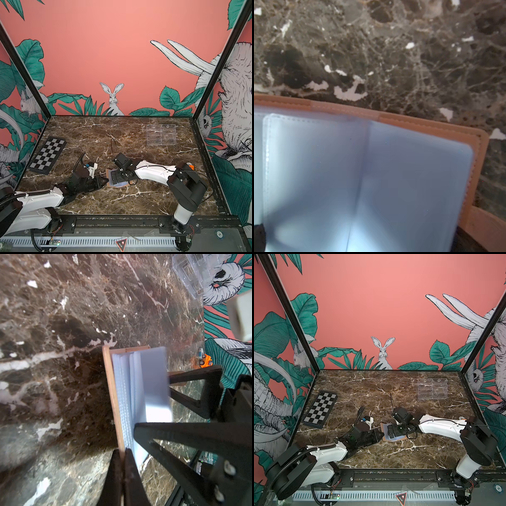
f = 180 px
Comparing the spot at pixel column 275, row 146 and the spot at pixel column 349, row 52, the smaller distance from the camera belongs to the spot at pixel column 275, row 146.
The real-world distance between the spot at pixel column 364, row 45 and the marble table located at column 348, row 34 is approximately 0.011 m.
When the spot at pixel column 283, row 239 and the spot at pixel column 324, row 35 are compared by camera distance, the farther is the spot at pixel column 324, row 35.
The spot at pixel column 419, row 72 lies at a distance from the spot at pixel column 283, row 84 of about 0.086 m.
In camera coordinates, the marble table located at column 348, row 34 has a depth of 0.108 m.
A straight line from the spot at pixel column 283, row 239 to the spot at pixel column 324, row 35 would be 0.111 m long.
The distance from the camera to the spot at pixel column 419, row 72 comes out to 0.108 m.
